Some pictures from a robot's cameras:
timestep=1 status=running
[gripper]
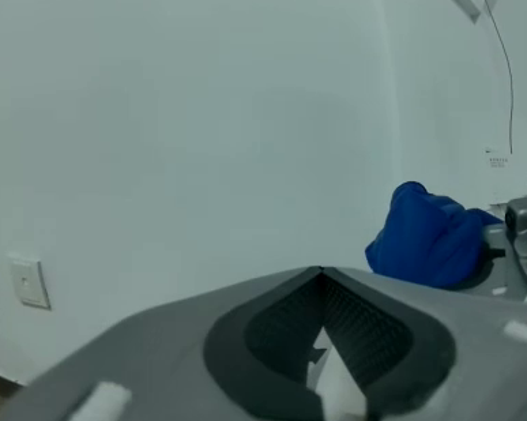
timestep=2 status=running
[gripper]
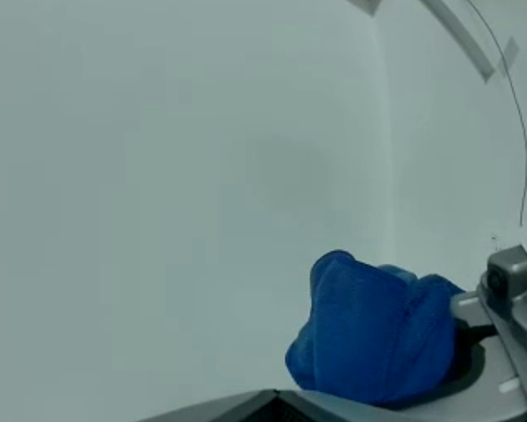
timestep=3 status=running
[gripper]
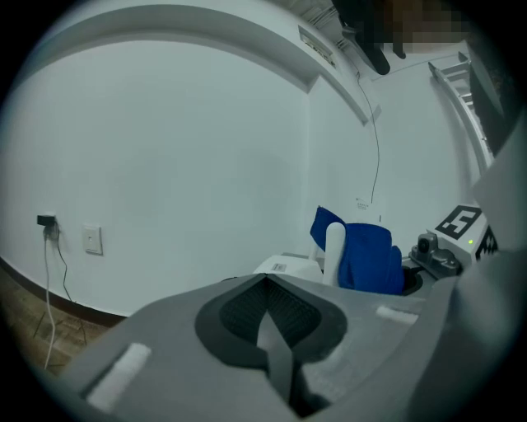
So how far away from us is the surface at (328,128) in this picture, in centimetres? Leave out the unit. 58
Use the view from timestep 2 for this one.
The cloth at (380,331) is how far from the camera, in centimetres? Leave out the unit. 11
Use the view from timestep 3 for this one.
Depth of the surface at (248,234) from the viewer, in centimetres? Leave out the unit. 47
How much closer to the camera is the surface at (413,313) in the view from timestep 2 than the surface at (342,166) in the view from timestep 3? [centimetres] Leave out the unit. 52
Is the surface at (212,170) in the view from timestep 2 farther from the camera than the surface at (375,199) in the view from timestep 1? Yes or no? no
